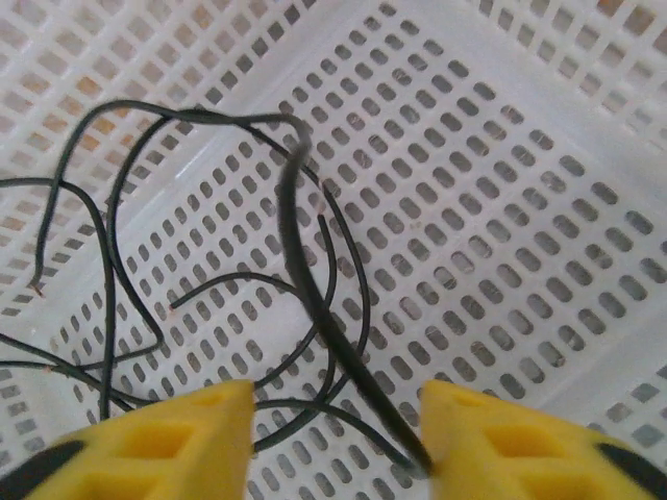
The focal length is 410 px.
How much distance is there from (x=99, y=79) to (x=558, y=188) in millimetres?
189

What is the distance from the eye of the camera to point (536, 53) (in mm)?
156

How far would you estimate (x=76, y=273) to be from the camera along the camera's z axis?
216mm

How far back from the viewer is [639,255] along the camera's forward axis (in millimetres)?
149

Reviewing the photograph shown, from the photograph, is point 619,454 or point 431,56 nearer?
point 619,454

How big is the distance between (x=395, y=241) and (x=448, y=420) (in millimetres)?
105

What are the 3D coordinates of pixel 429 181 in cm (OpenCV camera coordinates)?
(3.9, -2.8, 17.4)

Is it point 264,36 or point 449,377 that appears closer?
point 449,377

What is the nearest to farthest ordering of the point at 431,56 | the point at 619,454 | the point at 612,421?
the point at 619,454, the point at 612,421, the point at 431,56

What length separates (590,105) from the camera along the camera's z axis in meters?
0.149

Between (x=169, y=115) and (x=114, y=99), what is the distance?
0.074 feet

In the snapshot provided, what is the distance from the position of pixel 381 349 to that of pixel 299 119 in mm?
112

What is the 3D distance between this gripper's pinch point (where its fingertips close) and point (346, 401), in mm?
84

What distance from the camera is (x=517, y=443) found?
7.2 centimetres

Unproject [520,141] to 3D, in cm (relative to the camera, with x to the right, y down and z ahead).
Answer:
(7.5, -4.3, 16.5)

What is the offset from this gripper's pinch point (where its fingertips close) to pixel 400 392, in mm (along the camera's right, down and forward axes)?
(25, 24, 72)

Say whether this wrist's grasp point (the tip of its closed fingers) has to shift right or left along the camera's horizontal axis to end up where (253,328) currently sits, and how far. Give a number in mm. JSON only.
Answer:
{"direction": "left", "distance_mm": 39}

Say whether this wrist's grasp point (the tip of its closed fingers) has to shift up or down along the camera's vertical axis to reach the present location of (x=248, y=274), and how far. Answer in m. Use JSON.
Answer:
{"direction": "up", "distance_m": 0.022}

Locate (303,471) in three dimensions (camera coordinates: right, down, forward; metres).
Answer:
(-0.014, 0.096, 0.173)

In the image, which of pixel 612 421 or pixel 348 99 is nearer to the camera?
pixel 612 421

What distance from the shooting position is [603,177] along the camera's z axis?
0.505 feet

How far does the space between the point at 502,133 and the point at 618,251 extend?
0.207 ft

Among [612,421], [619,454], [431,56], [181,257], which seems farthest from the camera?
[181,257]

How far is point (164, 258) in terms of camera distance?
20.5 centimetres

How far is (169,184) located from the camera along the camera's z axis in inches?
8.19

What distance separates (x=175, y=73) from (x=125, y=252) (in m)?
0.094

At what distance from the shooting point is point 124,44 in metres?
0.160
